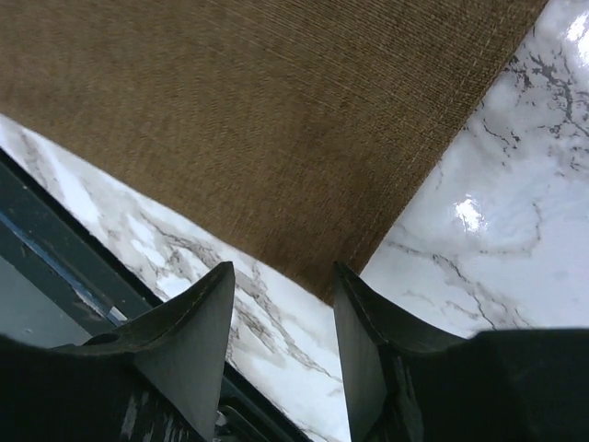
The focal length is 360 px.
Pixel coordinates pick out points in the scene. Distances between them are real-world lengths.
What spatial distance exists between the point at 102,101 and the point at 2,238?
0.223 m

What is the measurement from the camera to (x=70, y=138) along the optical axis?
0.647 ft

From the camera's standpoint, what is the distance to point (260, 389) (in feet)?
0.948

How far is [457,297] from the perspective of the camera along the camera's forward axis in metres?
0.164

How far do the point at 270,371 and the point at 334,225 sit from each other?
0.511 feet

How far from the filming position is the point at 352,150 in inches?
5.55

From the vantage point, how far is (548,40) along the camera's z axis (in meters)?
0.101

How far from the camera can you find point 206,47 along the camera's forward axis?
14.1 cm

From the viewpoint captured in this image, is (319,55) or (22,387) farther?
(319,55)

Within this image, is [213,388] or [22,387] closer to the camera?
[22,387]

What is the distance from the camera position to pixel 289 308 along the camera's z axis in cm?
21.6

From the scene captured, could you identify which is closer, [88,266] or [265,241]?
[265,241]

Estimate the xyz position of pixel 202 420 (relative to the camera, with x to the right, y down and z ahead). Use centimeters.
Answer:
(-2.6, 5.4, 9.8)

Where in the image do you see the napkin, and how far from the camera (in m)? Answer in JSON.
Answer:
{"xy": [258, 120], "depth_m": 0.149}

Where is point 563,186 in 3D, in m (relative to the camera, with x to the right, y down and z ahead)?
(0.090, -0.012, 0.121)

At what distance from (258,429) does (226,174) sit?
0.264 m

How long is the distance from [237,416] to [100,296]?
16.2cm

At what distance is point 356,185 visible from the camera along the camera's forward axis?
0.148m
